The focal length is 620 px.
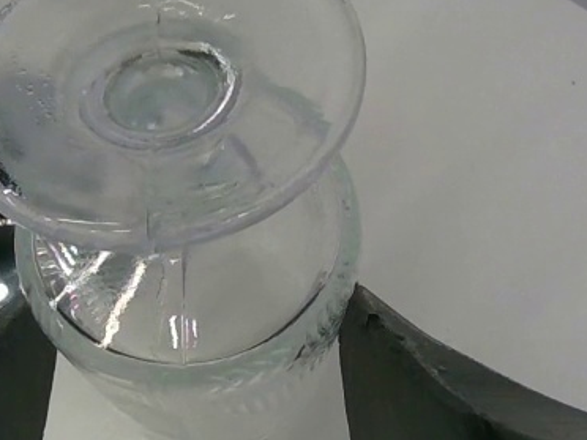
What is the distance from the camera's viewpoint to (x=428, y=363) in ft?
0.329

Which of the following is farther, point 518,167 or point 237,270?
point 518,167

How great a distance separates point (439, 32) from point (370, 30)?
0.134ft

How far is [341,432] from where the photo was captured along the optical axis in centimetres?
28.5

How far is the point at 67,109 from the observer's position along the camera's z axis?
0.087 m

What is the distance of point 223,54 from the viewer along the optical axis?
9.3 centimetres

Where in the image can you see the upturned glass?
[153, 85]

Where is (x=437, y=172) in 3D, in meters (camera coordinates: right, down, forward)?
(0.076, -0.025, 0.342)

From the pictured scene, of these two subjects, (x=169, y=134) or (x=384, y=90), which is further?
(x=384, y=90)

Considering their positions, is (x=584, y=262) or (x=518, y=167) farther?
(x=518, y=167)

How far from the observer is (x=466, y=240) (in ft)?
1.067

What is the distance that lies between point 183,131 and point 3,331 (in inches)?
2.02

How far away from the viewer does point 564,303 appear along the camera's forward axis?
0.312m

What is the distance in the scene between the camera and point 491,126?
13.94 inches

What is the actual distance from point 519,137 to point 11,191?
31.9 cm

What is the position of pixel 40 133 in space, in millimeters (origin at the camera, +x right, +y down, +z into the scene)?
(-36, -12, 84)

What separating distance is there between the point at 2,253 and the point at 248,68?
251 millimetres

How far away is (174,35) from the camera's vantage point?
0.095 metres
